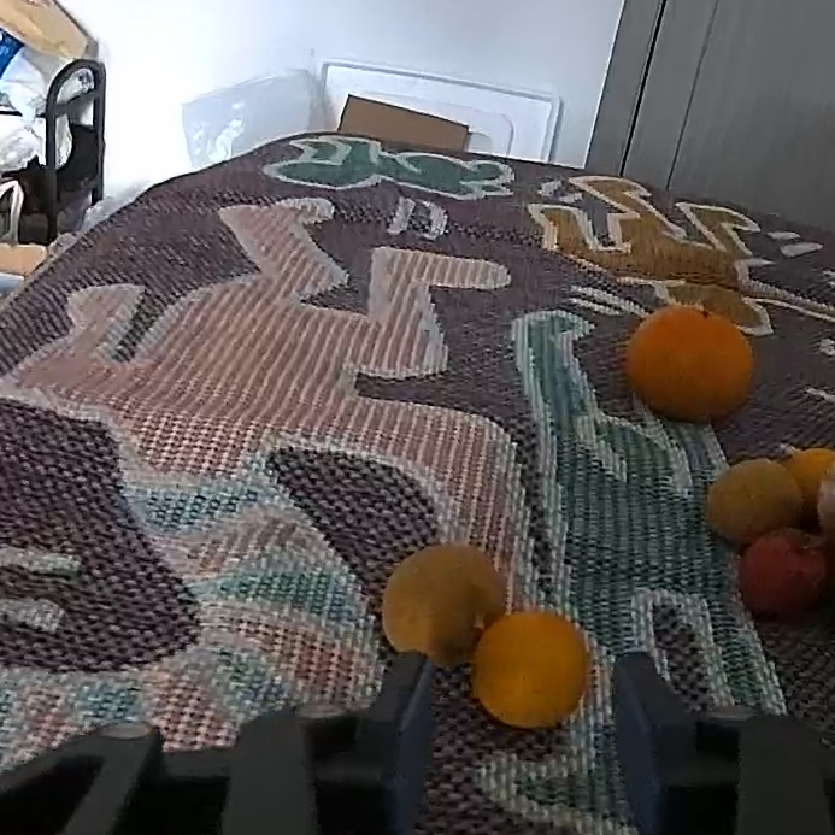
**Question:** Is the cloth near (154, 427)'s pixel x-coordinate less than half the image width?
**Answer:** Yes

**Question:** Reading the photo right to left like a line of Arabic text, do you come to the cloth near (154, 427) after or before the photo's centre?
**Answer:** After

